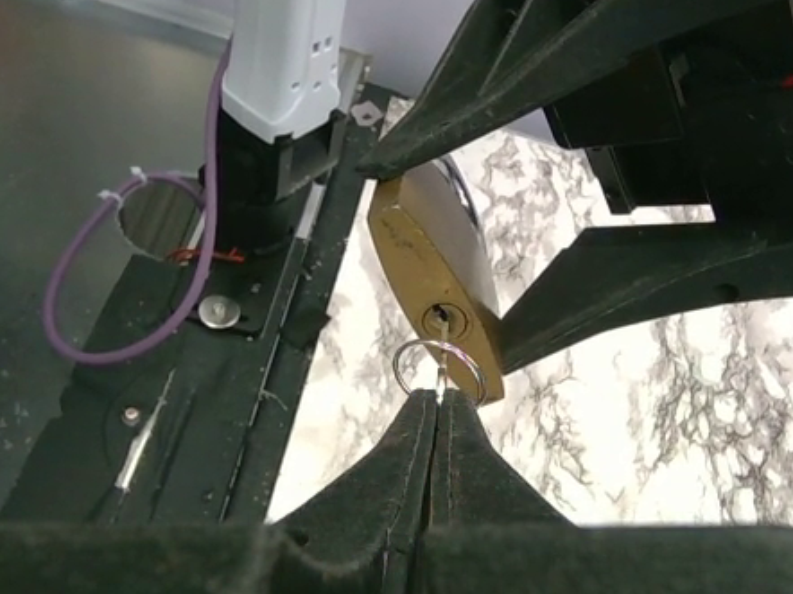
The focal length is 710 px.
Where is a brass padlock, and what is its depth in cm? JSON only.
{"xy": [424, 234], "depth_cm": 17.7}
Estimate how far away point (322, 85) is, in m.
0.46
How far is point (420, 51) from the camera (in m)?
0.76
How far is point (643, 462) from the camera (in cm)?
57.1
